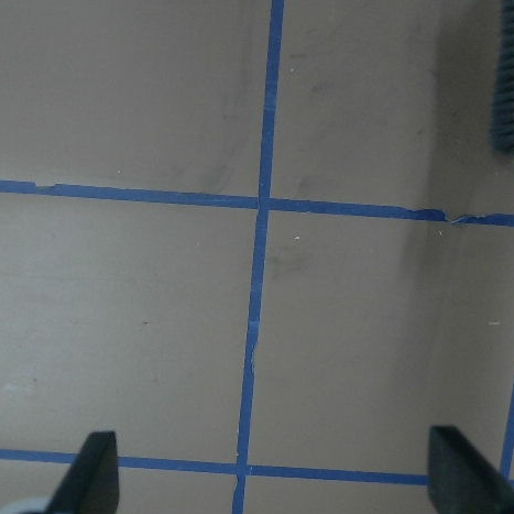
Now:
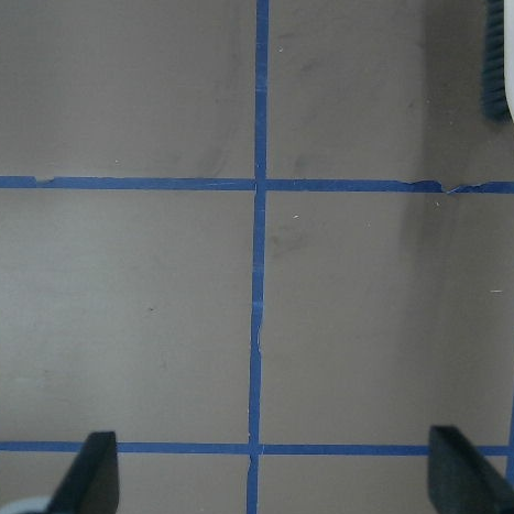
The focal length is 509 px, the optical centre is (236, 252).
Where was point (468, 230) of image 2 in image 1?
[469, 261]
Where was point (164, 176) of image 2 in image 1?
[166, 190]
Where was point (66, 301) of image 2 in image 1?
[60, 309]
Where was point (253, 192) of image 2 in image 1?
[256, 210]
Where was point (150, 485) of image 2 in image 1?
[134, 501]
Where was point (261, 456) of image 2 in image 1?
[248, 477]
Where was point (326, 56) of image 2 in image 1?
[337, 78]
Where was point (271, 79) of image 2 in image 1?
[280, 98]
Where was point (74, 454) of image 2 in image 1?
[59, 463]
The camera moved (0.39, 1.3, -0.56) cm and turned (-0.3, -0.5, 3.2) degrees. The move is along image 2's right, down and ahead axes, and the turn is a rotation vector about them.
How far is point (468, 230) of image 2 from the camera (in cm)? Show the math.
Same point in image 1: (469, 261)
Lens distortion: small
Corrected for the turn = (469, 261) rotated by (0.3, 0.5, -3.2) degrees = (474, 245)
Shift in y = 245 - 230 = 15 px
Pixels from centre = 245 - 252 = -7 px
Depth = (focal length × move down - pixels from centre × move ahead) / shift = (509 × 1.3 - (-7) × (-0.56)) / 15 = (661.7 - 3.92) / 15 = 657.78 / 15 = 43.9 cm
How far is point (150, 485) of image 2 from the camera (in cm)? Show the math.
Same point in image 1: (134, 501)
Lens distortion: small
Corrected for the turn = (134, 501) rotated by (0.3, 0.5, -3.2) degrees = (153, 502)
Shift in y = 502 - 485 = 17 px
Pixels from centre = 502 - 252 = 250 px
Depth = (focal length × move down - pixels from centre × move ahead) / shift = (509 × 1.3 - 250 × (-0.56)) / 17 = (661.7 - (-140)) / 17 = 801.7 / 17 = 47.2 cm
